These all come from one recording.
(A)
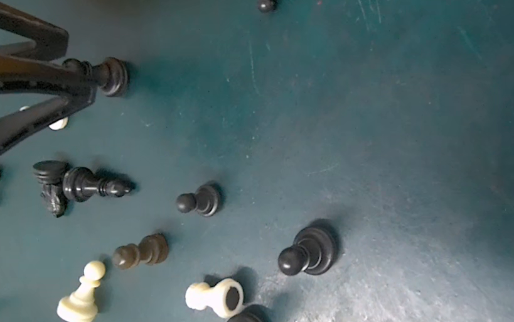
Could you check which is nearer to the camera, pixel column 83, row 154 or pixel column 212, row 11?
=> pixel column 212, row 11
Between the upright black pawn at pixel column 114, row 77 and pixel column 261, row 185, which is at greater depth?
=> upright black pawn at pixel column 114, row 77
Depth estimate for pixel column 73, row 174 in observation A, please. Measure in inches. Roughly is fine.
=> 10
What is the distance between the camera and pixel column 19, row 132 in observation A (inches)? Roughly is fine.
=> 9
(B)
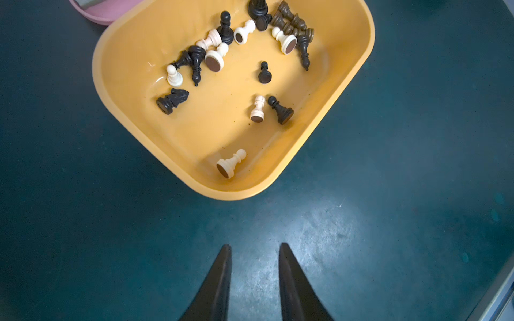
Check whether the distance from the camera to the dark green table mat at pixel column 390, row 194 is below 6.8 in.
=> Nope.
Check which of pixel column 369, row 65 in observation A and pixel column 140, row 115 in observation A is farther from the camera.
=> pixel column 140, row 115 in observation A
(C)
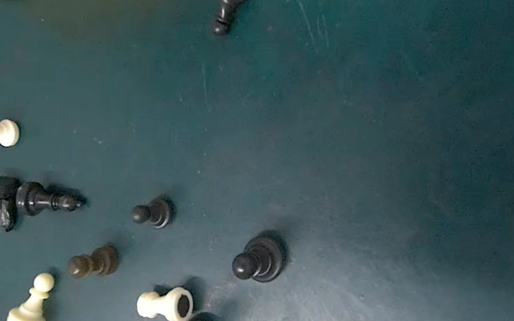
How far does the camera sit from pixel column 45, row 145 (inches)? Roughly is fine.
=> 11
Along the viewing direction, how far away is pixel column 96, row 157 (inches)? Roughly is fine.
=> 10
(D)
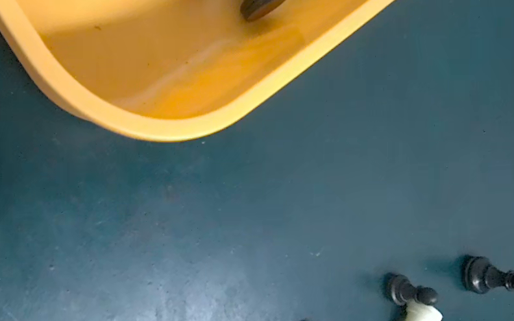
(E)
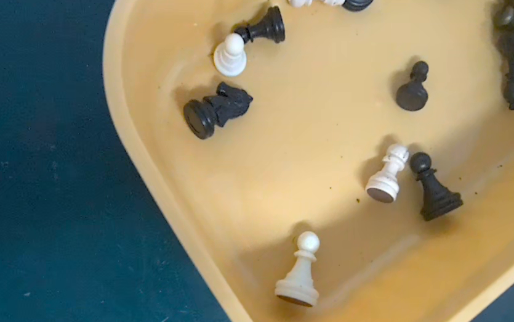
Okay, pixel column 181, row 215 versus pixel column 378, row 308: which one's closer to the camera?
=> pixel column 181, row 215
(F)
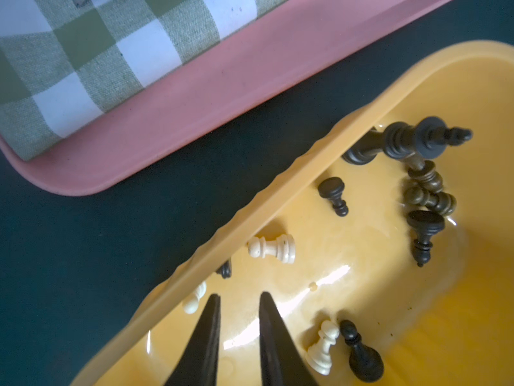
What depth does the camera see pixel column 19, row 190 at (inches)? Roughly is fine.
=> 4
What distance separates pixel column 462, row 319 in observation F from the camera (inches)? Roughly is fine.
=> 6
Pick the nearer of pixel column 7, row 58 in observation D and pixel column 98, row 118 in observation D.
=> pixel column 98, row 118 in observation D
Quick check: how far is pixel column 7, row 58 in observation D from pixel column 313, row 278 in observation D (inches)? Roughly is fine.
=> 7
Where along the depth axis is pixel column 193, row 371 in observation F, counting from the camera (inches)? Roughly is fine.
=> 2
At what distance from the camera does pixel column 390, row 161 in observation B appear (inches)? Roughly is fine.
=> 9
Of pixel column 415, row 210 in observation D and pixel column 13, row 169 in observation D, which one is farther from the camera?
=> pixel column 415, row 210 in observation D
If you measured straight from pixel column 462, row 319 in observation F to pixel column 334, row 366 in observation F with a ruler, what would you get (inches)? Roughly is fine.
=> 3
